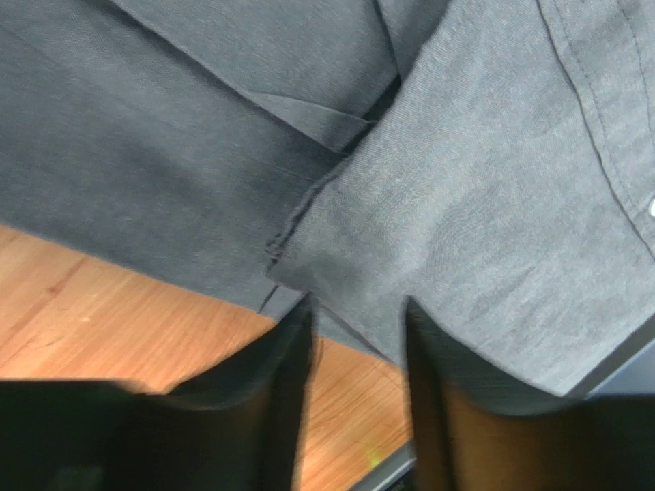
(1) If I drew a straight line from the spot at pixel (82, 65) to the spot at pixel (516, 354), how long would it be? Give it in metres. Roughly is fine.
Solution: 0.20 meters
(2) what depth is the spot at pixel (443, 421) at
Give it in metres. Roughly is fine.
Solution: 0.07 meters
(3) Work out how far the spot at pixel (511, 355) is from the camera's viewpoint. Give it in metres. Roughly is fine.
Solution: 0.20 meters
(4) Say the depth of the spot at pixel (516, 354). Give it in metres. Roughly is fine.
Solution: 0.20 meters
